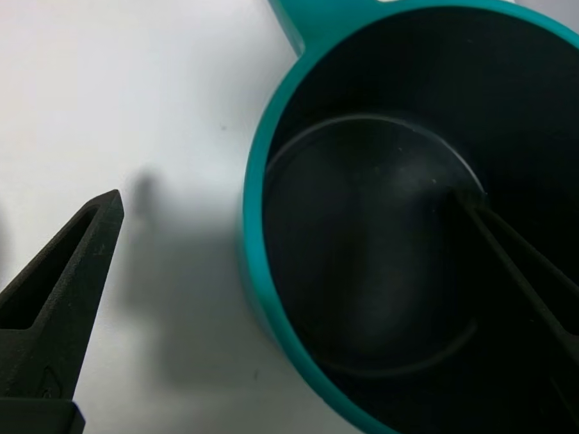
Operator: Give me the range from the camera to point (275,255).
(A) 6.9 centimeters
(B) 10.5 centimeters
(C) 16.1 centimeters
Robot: C
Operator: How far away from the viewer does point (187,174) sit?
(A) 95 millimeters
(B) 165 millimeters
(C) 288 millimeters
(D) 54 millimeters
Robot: B
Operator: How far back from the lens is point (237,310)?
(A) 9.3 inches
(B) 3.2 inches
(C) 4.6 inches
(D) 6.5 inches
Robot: D
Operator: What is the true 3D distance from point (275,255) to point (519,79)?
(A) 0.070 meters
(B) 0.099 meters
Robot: B
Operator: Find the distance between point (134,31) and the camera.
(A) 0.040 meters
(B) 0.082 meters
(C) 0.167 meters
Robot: C
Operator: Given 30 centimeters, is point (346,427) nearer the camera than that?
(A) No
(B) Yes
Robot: B
